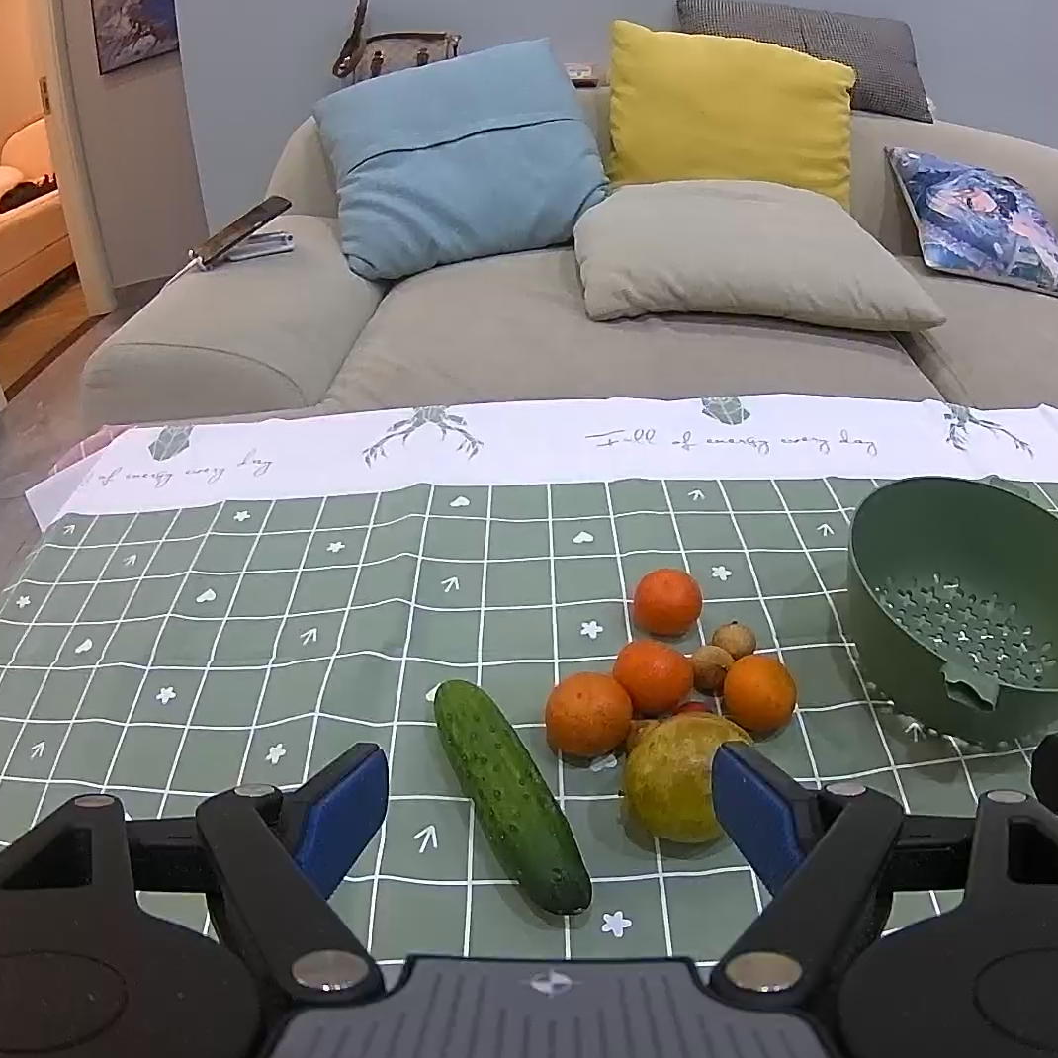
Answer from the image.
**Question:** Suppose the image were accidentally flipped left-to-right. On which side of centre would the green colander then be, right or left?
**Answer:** Left.

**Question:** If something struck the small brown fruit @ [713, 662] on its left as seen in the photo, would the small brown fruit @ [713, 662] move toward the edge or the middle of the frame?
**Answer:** The edge.

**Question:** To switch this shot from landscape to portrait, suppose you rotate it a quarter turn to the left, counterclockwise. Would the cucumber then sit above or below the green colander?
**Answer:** Below.

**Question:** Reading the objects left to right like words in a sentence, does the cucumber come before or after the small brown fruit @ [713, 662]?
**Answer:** Before.

